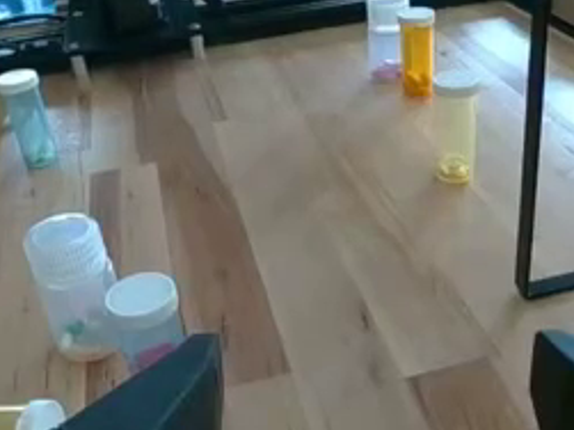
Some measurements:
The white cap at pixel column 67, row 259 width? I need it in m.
0.032 metres
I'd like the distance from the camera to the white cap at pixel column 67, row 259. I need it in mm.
307 millimetres
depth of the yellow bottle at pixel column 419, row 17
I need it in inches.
20.9 inches
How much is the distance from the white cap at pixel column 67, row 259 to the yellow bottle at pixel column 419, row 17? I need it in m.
0.330 metres
